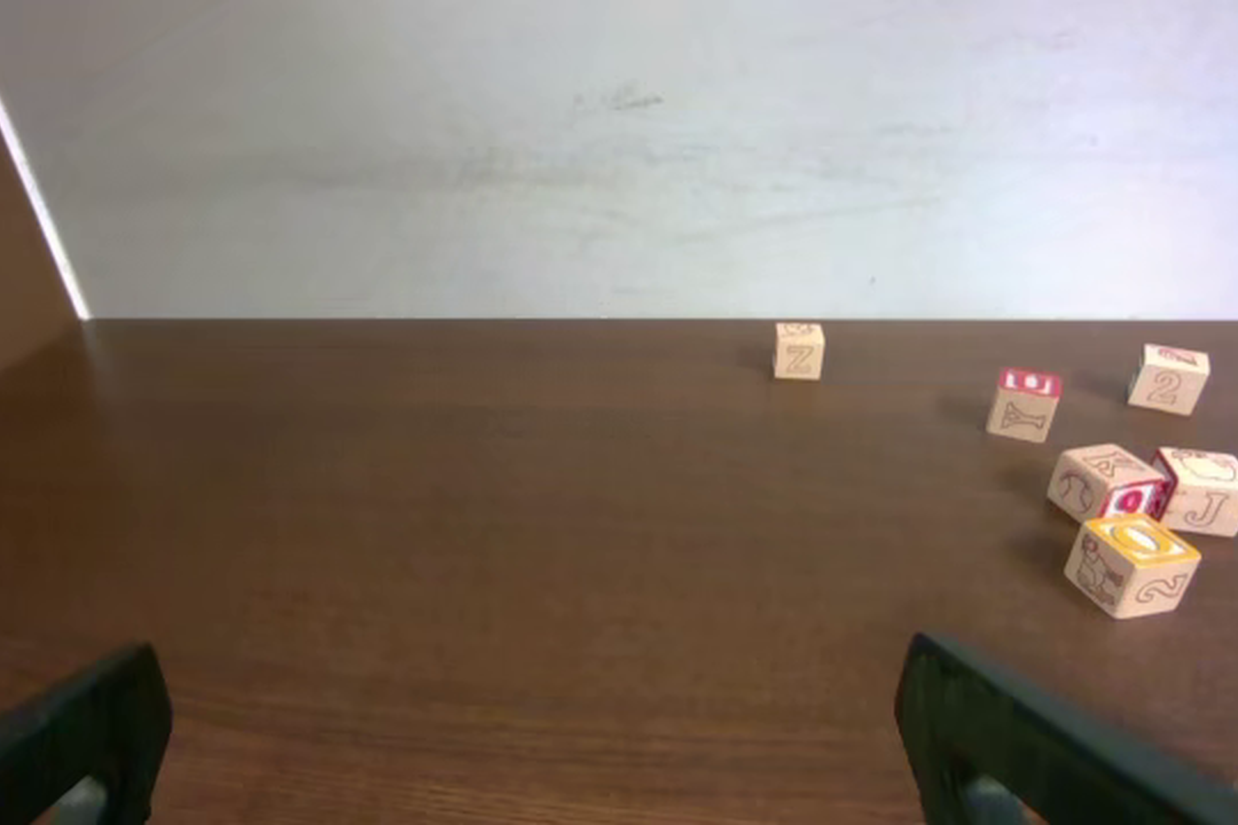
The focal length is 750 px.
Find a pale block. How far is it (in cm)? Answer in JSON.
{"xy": [1129, 564], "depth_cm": 30.1}
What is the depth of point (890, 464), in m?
0.417
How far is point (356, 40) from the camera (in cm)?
55.1
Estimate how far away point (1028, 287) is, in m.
0.568
